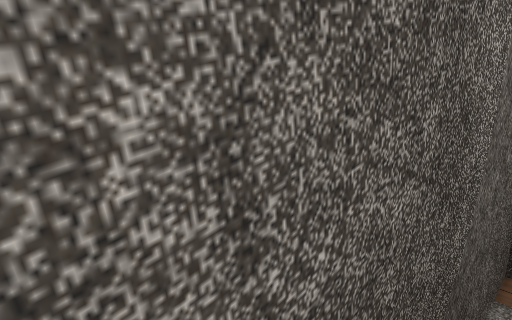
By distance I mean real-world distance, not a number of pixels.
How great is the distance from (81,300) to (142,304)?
0.049 metres

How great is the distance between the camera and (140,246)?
26.0cm

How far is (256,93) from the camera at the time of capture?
1.040ft

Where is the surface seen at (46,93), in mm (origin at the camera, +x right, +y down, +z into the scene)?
(-115, -36, 199)

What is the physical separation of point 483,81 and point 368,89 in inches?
22.94

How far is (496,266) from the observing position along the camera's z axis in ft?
5.416

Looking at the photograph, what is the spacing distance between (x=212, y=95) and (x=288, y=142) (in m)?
0.110

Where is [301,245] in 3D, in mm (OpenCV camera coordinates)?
(52, 98, 416)

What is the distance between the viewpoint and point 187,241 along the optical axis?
0.956 ft

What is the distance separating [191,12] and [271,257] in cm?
24.8

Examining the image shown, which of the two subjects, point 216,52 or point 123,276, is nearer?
point 123,276

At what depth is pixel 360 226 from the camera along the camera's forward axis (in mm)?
522

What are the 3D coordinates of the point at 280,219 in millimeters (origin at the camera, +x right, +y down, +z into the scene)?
(26, 62, 377)

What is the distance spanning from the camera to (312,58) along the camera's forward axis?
0.366 m

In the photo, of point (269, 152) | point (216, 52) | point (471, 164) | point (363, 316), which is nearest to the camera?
point (216, 52)

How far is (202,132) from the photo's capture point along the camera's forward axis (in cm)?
28.2

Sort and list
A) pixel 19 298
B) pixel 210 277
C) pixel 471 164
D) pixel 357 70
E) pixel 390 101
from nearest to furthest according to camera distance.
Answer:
pixel 19 298
pixel 210 277
pixel 357 70
pixel 390 101
pixel 471 164

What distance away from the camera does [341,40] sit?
1.305 ft

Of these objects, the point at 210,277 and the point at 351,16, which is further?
the point at 351,16

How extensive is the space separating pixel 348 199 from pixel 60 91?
1.221 ft

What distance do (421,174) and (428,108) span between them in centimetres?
12.3

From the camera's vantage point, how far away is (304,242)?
420 mm
